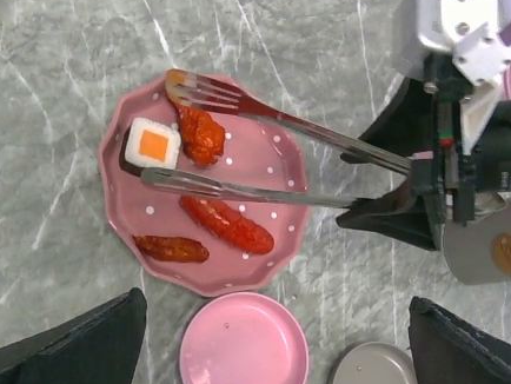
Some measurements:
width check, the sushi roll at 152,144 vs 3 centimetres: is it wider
yes
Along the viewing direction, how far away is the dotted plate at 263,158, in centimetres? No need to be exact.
44 centimetres
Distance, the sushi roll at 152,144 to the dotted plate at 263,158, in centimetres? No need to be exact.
12 centimetres
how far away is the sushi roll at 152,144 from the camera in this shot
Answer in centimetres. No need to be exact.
36 centimetres
